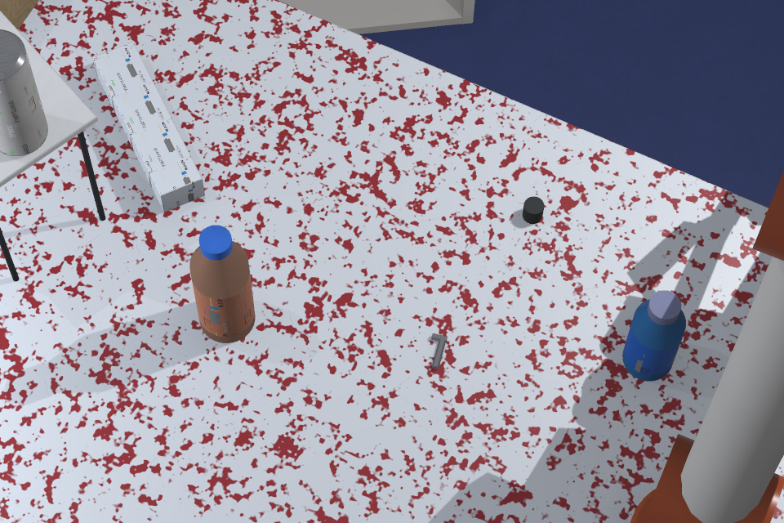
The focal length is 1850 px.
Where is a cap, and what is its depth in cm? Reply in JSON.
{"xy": [532, 210], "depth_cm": 188.0}
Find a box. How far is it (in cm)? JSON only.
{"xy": [149, 127], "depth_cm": 190.2}
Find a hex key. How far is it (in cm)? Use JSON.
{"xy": [438, 350], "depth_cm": 182.4}
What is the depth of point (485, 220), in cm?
189.9
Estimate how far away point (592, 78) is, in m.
2.930
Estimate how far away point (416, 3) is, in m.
2.970
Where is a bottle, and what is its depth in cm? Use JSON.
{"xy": [222, 286], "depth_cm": 172.5}
